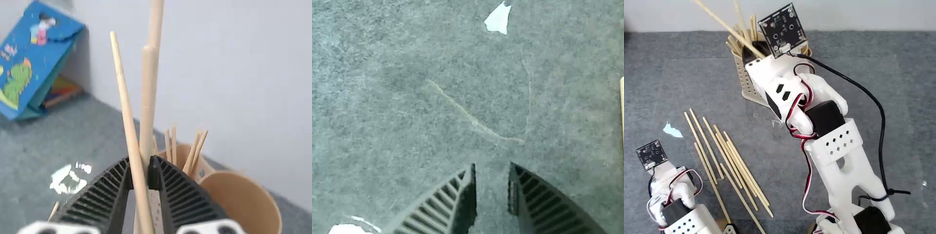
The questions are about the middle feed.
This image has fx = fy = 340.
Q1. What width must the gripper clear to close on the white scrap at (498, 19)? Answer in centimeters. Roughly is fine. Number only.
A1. 1

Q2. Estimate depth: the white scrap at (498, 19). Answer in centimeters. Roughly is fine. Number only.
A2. 18

